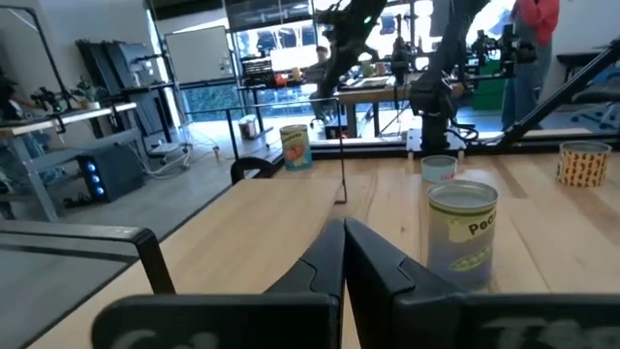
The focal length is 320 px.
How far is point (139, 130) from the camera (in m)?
3.408
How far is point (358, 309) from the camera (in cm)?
8.5
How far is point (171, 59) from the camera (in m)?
4.327
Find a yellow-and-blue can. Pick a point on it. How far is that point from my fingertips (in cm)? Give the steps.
Where the fingertips would meet: pixel (342, 232), depth ~ 11.0 cm
Yellow-and-blue can: pixel (294, 134), depth ~ 70.4 cm
Ahead = object depth - fingertip depth = 70.4 - 11.0 = 59.4 cm
Right of the fingertips ~ -5.3 cm
Down from the fingertips ~ -11.6 cm
Total distance = sqrt(ahead**2 + right**2 + down**2) = sqrt(59.4**2 + (-5.3)**2 + (-11.6)**2) = 60.8 cm
